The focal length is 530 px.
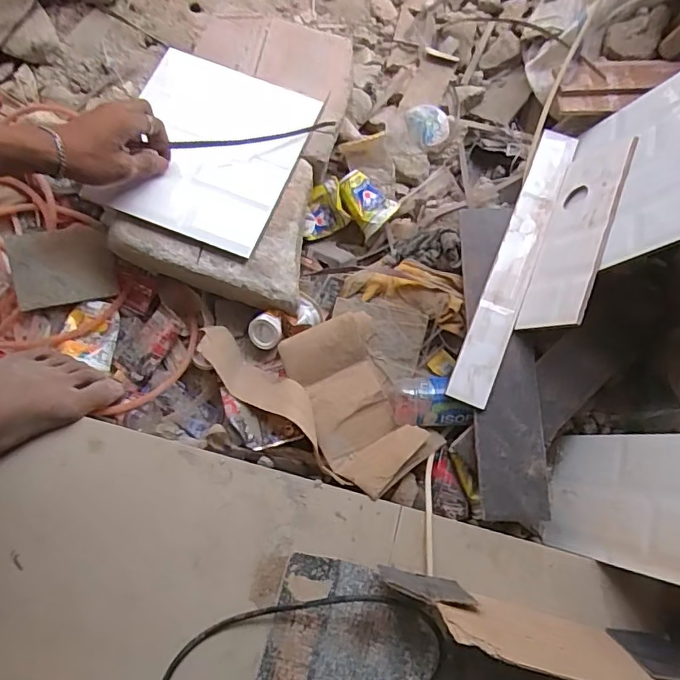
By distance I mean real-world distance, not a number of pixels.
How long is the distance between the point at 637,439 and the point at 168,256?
57.4 cm

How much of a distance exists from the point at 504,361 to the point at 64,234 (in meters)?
0.577

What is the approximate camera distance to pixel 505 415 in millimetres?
630

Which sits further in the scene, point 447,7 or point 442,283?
point 447,7

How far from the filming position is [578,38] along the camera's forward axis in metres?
0.735

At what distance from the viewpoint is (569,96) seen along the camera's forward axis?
0.720m

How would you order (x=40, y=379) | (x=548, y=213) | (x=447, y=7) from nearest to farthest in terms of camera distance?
(x=40, y=379) < (x=548, y=213) < (x=447, y=7)

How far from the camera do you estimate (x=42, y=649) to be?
20.39 inches

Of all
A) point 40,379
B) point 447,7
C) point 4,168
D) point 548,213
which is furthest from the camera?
point 447,7

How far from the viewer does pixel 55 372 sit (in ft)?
1.994

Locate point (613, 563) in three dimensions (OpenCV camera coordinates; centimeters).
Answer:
(28.4, 23.2, 54.7)

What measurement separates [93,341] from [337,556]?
41.3 centimetres

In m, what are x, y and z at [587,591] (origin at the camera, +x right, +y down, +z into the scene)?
(0.262, 0.265, 0.558)

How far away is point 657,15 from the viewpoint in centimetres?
75.9

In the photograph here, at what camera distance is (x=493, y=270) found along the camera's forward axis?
67.4cm

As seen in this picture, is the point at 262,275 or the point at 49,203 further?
the point at 49,203

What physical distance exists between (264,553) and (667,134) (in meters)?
0.652

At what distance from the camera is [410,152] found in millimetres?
796

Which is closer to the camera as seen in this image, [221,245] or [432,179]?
[221,245]

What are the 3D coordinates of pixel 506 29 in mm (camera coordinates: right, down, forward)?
(265, -492, 838)

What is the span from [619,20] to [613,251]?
42.7 centimetres

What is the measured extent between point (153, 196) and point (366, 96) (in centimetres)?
38.6

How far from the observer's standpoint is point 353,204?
2.438 feet
